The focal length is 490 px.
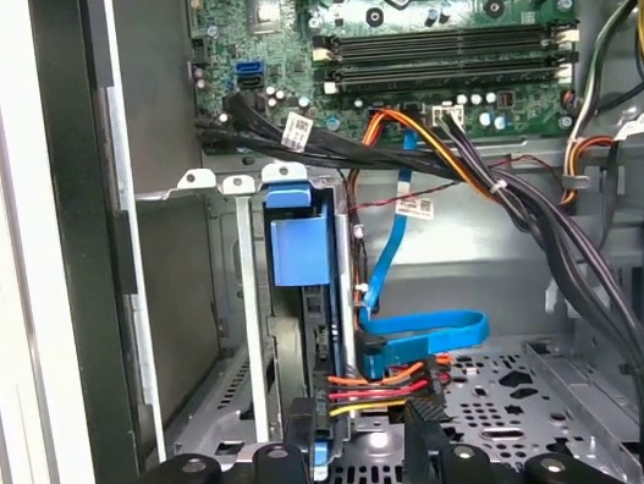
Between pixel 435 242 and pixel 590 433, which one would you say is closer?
pixel 590 433

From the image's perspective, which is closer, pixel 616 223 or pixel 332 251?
pixel 332 251

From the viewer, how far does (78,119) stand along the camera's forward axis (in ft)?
0.56

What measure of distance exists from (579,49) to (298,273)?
9.83 inches

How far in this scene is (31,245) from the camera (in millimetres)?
367

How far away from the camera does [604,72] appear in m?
0.30

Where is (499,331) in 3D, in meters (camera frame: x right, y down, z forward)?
(0.128, 0.065, 0.348)

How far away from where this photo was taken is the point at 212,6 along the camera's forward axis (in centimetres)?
31.2

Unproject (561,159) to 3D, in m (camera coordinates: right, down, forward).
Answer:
(0.158, -0.054, 0.314)

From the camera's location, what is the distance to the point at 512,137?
0.32 metres

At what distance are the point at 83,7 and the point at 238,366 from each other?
0.699ft

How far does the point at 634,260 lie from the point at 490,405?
0.473ft

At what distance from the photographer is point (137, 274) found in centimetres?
18.4

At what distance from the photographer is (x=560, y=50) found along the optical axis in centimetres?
29.4

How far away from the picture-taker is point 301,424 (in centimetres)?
14.1

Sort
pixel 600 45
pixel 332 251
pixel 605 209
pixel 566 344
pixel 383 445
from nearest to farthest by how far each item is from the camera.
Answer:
pixel 332 251 → pixel 383 445 → pixel 605 209 → pixel 600 45 → pixel 566 344

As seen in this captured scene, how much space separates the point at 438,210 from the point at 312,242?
17.5cm

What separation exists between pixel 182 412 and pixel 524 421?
0.592 ft

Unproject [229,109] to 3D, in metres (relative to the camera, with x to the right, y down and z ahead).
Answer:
(-0.055, -0.079, 0.287)

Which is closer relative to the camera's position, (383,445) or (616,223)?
(383,445)

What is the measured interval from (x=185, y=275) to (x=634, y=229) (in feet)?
0.96

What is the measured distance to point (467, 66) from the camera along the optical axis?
0.980ft

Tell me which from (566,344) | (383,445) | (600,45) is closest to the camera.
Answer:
(383,445)
